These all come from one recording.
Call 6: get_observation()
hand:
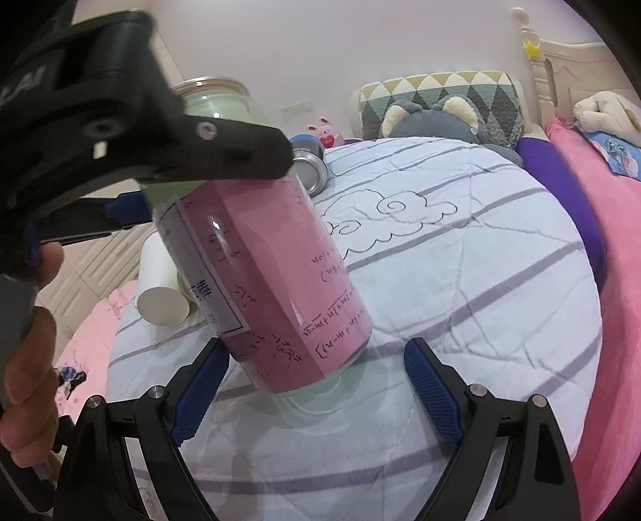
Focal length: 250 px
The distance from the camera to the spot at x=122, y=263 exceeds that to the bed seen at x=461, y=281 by 1.281 meters.
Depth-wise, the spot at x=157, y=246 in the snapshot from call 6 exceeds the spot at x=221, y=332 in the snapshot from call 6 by 0.122 meters.
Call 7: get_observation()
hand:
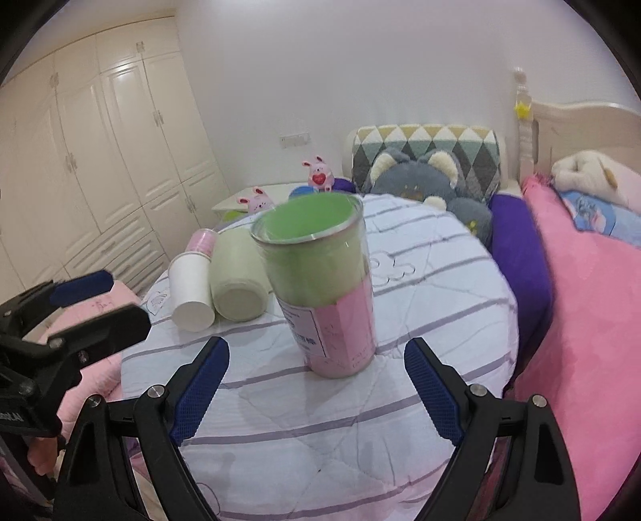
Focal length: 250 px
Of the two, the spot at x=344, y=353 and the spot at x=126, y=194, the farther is the spot at x=126, y=194.
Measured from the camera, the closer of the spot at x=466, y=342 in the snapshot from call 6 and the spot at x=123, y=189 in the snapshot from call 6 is the spot at x=466, y=342 in the snapshot from call 6.
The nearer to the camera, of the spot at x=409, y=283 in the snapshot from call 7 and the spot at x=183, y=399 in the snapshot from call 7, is the spot at x=183, y=399 in the snapshot from call 7.
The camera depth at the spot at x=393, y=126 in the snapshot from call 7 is 0.953 meters.
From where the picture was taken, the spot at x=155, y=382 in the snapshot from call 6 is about 0.160 meters away.
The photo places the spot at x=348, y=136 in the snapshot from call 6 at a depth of 1.167 meters.
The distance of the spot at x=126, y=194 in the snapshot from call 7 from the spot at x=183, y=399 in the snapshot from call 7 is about 1.994 meters.
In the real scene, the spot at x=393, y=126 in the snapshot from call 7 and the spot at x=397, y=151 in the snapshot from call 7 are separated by 0.209 meters, point to point.
